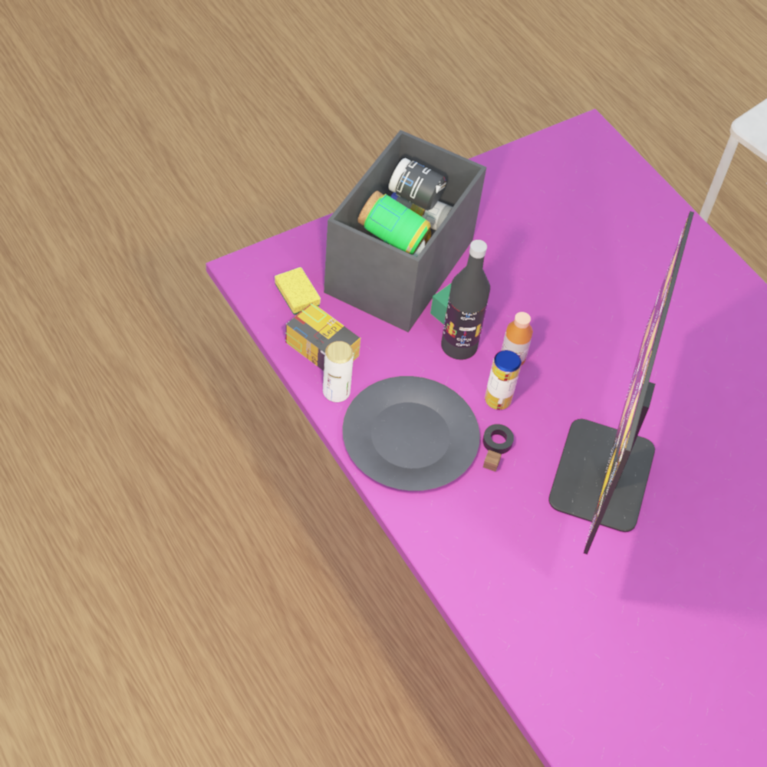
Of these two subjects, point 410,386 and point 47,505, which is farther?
point 47,505

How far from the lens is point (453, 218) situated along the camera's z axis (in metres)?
2.570

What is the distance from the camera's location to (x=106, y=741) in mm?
2954

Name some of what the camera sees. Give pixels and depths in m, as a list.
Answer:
- jar (417, 184): 2.612 m
- can (502, 380): 2.464 m

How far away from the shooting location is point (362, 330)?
2641mm

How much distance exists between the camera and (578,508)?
2.418 metres

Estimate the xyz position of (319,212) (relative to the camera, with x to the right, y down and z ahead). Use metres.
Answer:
(-0.196, -0.524, 3.961)

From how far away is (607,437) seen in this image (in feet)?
8.258

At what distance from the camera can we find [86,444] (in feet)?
11.202

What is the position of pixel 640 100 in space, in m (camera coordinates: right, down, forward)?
(0.867, -0.955, 4.367)

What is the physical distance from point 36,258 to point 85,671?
4.292 ft

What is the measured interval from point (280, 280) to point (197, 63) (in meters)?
1.900

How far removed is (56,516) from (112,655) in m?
0.415

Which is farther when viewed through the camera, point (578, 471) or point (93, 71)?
point (93, 71)

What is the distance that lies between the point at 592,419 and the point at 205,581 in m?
1.154

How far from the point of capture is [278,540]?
3288mm

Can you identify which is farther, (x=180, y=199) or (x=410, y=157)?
(x=180, y=199)

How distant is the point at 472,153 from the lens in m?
4.160
